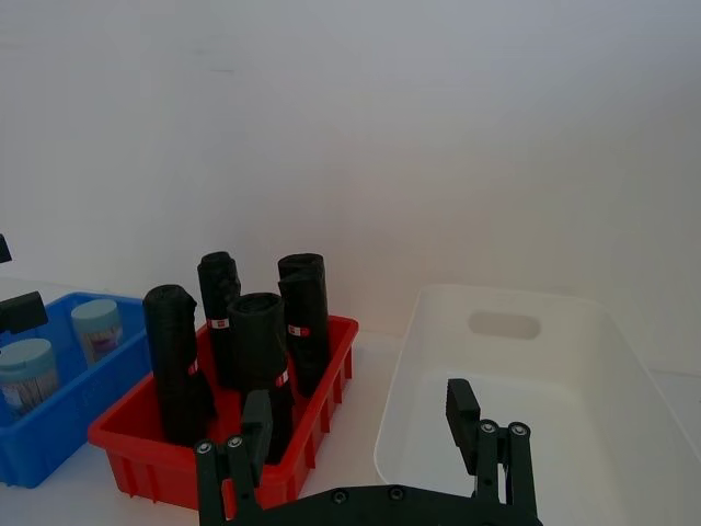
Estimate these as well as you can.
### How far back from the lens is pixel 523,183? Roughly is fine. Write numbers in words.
Forty-nine centimetres

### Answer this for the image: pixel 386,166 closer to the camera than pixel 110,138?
Yes

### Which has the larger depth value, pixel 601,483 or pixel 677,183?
Pixel 677,183

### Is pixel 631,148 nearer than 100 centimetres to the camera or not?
Yes

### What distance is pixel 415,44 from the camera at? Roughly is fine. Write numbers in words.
Forty-six centimetres

